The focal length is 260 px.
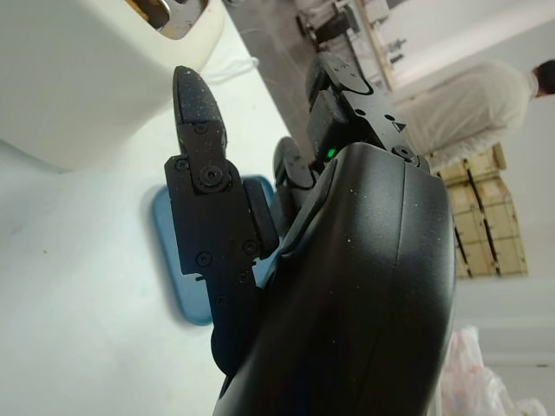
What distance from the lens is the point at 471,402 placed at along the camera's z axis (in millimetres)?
1031

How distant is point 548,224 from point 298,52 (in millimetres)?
3195

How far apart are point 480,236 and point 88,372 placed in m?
3.526

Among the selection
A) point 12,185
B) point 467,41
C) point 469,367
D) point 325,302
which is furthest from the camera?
point 467,41

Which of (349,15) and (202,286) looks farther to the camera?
(349,15)

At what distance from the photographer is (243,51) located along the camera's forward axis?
551 millimetres

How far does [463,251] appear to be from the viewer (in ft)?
9.673

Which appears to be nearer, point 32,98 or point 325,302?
point 325,302

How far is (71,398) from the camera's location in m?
0.181

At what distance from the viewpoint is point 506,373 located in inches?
117.12

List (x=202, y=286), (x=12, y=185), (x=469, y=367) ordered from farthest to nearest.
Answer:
(x=469, y=367) → (x=202, y=286) → (x=12, y=185)

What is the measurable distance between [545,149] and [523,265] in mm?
1189

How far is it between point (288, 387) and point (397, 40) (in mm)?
3867

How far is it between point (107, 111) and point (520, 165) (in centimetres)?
363.8

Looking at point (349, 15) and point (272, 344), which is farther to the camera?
point (349, 15)

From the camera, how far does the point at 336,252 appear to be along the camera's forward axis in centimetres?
5.9

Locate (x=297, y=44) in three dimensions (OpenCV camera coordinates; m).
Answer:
(0.303, -1.817, 2.959)

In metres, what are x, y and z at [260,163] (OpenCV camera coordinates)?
(-0.018, -0.077, 0.488)

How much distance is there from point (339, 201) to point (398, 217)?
0.051ft

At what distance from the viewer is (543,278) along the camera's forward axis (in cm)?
270.9

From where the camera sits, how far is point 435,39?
284.8 centimetres

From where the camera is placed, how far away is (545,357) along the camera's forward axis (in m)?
2.823

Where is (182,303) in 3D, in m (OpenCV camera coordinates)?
(-0.091, 0.103, 0.270)
